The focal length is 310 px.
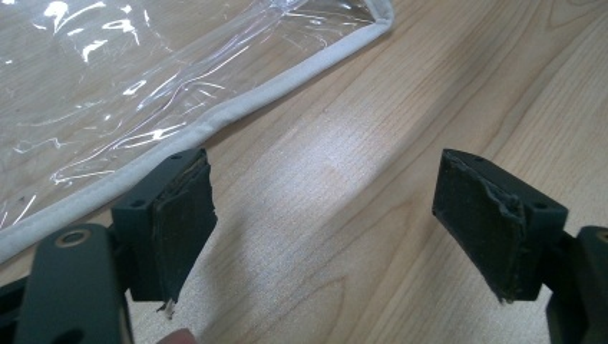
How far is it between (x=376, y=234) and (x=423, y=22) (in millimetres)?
126

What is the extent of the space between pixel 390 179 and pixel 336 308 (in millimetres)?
55

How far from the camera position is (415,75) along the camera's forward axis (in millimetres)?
154

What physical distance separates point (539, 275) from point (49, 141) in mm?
179

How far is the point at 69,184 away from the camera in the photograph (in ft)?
0.409

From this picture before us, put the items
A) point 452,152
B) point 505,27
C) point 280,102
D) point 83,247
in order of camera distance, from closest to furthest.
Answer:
1. point 83,247
2. point 452,152
3. point 280,102
4. point 505,27

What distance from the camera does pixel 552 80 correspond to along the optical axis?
0.153 m

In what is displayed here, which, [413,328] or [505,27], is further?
[505,27]

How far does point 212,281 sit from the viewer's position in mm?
109

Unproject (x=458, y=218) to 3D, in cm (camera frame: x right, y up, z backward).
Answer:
(4.5, -1.4, -9.1)

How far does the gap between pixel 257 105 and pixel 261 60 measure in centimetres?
3.1

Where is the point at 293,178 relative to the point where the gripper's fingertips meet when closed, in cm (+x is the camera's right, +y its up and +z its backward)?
(-0.9, -0.7, -2.0)

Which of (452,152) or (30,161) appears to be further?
(30,161)

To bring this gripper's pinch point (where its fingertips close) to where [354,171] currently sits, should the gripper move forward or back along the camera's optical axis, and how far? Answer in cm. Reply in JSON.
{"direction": "forward", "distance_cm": 2.1}

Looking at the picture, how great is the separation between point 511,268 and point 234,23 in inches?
6.52

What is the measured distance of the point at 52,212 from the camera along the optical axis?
4.57 inches

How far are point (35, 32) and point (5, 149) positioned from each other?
0.073 meters

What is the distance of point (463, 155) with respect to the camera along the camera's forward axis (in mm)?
92

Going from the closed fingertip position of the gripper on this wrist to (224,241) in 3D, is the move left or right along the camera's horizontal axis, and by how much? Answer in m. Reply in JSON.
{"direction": "left", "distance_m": 0.034}

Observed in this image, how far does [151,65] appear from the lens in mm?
154

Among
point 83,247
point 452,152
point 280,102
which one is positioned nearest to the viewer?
point 83,247

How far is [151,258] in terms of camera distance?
0.227ft

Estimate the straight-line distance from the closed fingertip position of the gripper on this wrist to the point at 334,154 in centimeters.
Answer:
2.7

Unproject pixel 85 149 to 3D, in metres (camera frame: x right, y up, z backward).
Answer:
(-0.093, 0.010, -0.132)

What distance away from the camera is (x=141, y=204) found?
0.069 metres

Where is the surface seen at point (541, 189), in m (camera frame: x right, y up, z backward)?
(0.097, -0.007, -0.126)

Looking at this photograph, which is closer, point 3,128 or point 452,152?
point 452,152
